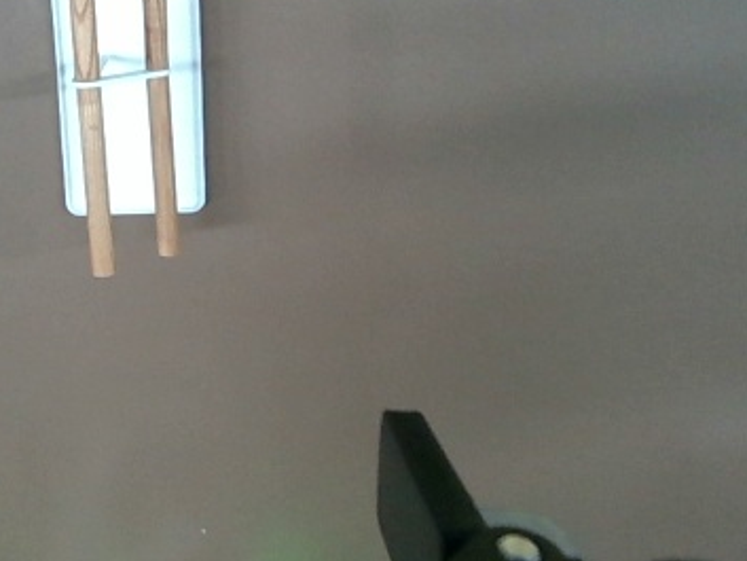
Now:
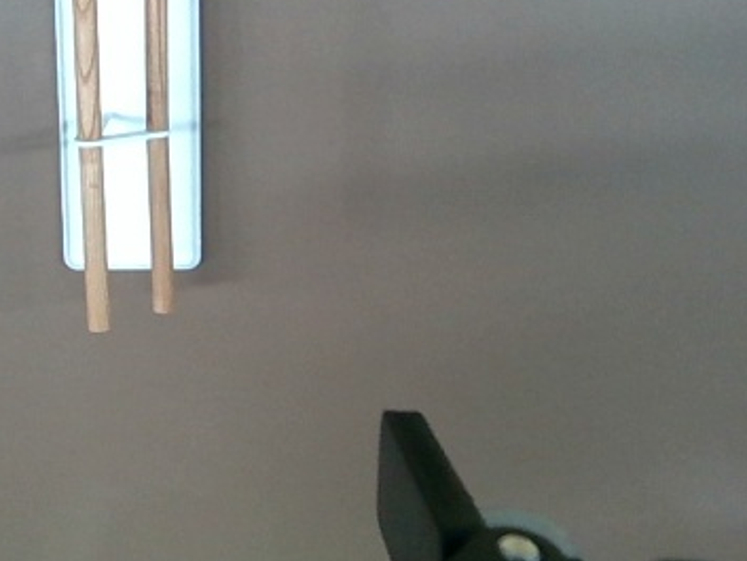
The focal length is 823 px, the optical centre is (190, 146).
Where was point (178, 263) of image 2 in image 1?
[183, 206]
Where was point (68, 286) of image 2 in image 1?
[71, 232]
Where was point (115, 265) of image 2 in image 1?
[118, 210]
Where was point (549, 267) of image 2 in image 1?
[560, 201]
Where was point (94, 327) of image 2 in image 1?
[98, 272]
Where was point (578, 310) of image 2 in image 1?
[590, 243]
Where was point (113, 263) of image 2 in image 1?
[115, 208]
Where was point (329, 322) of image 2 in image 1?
[337, 262]
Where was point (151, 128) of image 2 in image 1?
[150, 67]
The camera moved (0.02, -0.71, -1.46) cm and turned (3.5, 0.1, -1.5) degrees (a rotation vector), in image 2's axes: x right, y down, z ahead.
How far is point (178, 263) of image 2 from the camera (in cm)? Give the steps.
In image 1: (183, 206)
Lens distortion: small
Without the rotation = (183, 206) rotated by (-3.5, -0.1, 1.5) degrees = (179, 257)
Shift in y = 257 - 263 = -6 px, too small to triangulate
Estimated depth ~ 63.0 cm
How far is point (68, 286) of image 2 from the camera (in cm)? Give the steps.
In image 1: (71, 232)
Lens distortion: small
Without the rotation = (71, 232) rotated by (-3.5, -0.1, 1.5) degrees = (66, 280)
Shift in y = 280 - 286 = -6 px, too small to triangulate
Estimated depth ~ 64.7 cm
